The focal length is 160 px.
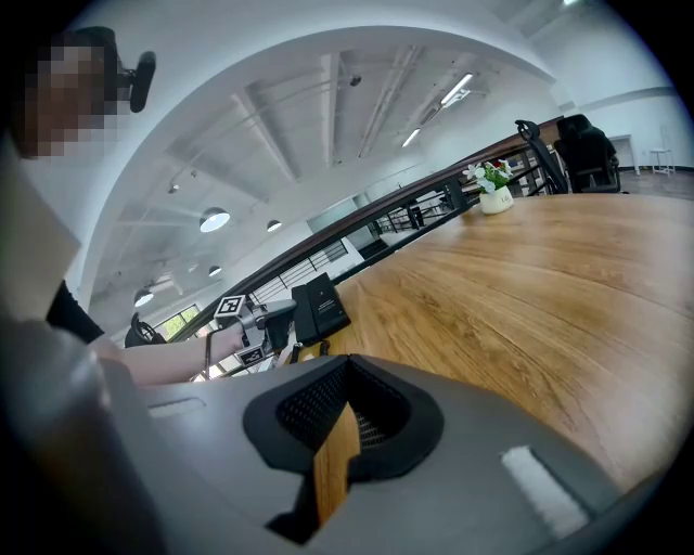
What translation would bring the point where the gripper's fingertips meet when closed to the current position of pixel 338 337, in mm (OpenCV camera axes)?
(-15, 73, 210)

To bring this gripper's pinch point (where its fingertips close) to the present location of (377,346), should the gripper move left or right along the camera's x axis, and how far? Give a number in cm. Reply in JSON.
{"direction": "right", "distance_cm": 5.1}

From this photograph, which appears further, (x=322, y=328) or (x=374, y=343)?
(x=322, y=328)

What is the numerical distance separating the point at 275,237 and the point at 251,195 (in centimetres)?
146.6

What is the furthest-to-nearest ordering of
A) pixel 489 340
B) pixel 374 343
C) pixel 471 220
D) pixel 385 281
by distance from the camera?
1. pixel 471 220
2. pixel 385 281
3. pixel 374 343
4. pixel 489 340

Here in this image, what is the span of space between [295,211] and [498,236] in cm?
507.2

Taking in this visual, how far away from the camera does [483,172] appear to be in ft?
1.297

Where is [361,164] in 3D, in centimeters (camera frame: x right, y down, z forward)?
(36.9, -341.0, 448.7)

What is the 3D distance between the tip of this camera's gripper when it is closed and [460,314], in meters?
0.196

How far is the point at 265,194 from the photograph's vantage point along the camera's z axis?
4.128 meters

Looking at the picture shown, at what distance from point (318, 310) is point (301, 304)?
58 mm

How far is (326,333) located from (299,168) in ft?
16.615

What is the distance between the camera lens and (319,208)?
4790 millimetres

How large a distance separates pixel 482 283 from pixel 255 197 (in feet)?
16.661

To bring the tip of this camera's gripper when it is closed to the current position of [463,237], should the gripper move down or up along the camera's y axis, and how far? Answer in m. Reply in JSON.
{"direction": "up", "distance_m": 0.165}

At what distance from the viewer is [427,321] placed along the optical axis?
0.236 m

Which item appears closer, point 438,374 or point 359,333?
point 438,374

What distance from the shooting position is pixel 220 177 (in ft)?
8.586

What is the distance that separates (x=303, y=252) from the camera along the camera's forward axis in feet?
2.339

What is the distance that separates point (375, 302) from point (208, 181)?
12.966 ft

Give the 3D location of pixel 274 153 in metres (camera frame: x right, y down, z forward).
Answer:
(-1.624, -2.648, 2.912)

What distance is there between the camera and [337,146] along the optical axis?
3.706 meters

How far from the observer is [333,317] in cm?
34.5

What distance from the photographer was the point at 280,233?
15.856ft

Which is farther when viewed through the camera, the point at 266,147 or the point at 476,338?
the point at 266,147

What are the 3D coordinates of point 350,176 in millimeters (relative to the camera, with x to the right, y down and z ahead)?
(36, -3027, 4582)

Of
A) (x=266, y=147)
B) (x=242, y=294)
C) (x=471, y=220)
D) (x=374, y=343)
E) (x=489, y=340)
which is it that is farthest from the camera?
(x=266, y=147)
